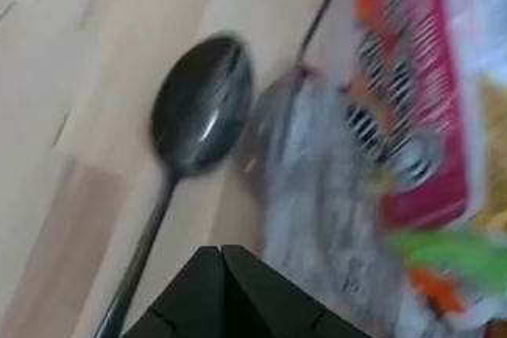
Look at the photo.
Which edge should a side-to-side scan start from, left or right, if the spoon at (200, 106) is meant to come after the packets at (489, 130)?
right
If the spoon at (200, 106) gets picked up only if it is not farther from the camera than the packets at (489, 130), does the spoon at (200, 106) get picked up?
no
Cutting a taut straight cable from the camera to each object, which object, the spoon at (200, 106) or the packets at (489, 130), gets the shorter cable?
the packets
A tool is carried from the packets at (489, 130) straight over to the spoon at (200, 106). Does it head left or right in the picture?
left
